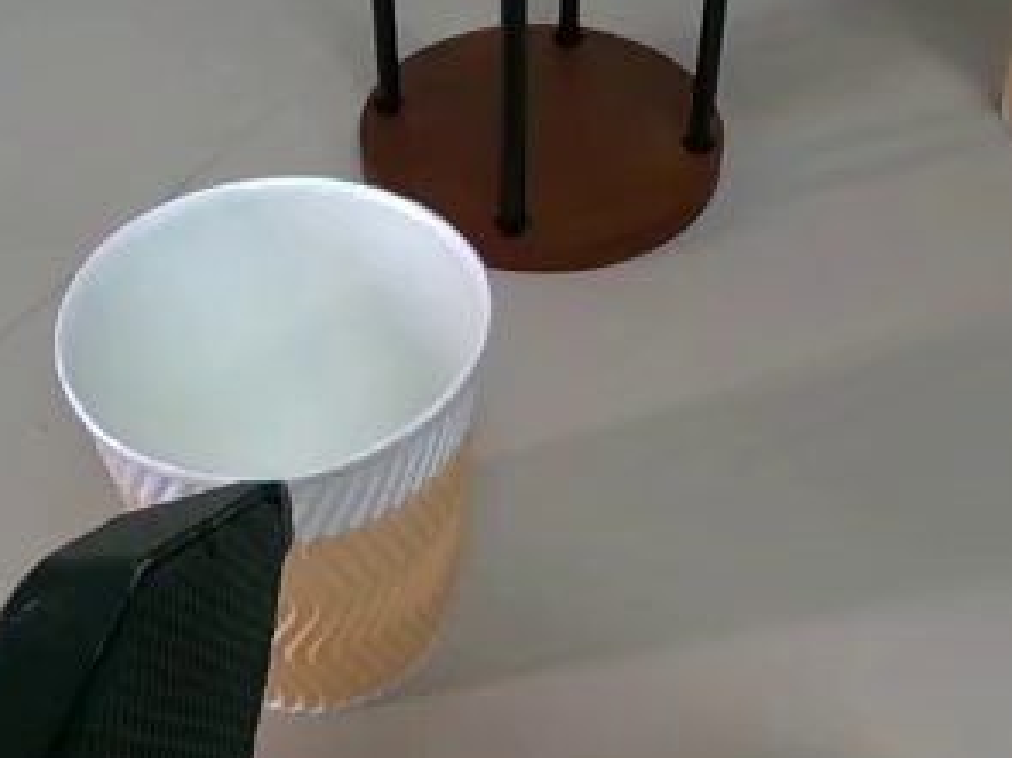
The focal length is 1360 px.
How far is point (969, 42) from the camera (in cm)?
43.2
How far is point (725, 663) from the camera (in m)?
0.286
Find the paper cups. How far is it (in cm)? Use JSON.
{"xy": [283, 433], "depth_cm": 27.7}
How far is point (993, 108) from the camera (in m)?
0.411
